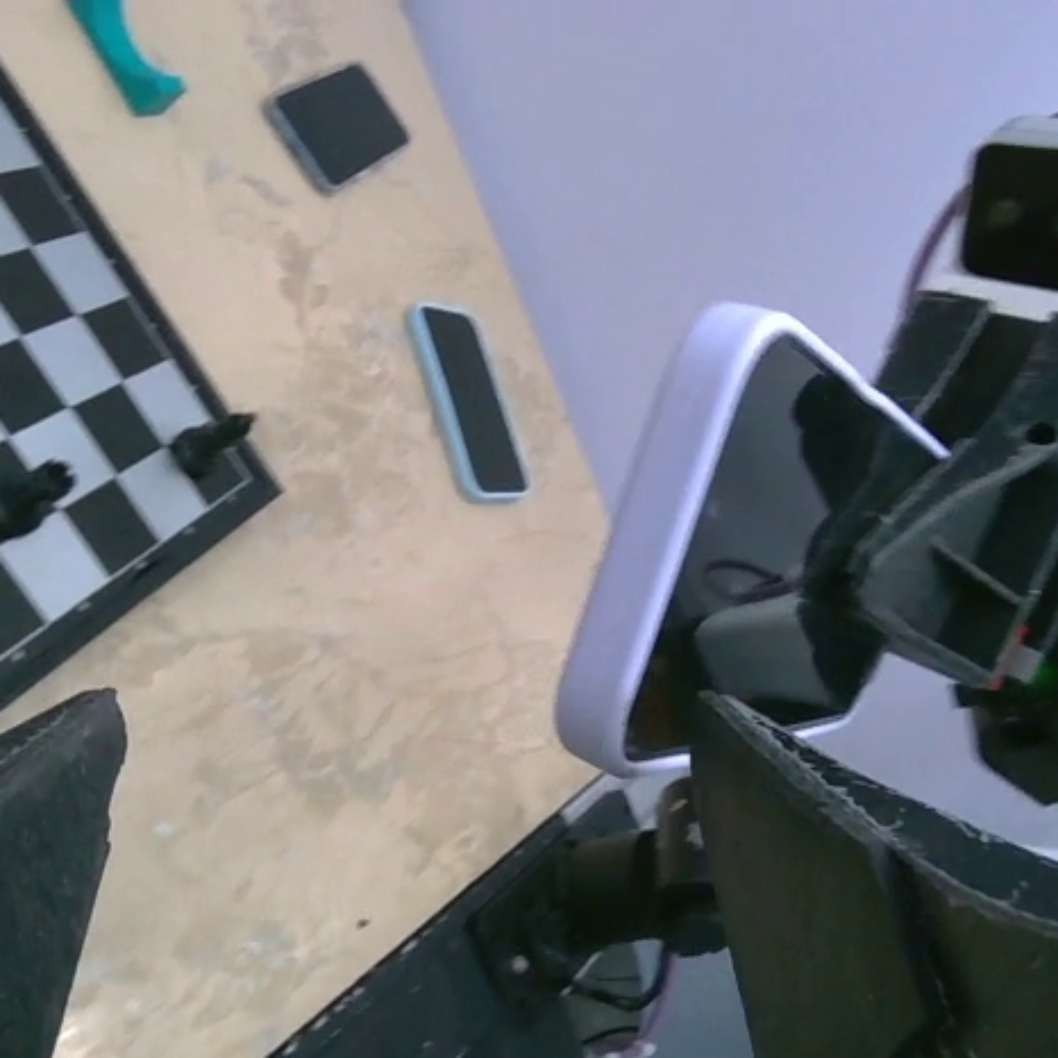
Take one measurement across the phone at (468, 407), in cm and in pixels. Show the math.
Physical size ≈ 15.1 cm
Edge pixels: (435, 306), (500, 500)
Size in pixels = √((500 − 435)² + (500 − 306)²) = 205 px
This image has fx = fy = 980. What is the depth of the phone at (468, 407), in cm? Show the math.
Distance = focal length × physical size ÷ size in pixels = 980 × 15.1 ÷ 205 = 72.2 cm
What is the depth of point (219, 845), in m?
0.44
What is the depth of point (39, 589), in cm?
38.8
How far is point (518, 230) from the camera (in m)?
0.87
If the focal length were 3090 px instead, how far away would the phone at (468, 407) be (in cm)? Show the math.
Distance = focal length × physical size ÷ size in pixels = 3090 × 15.1 ÷ 205 = 227.6 cm
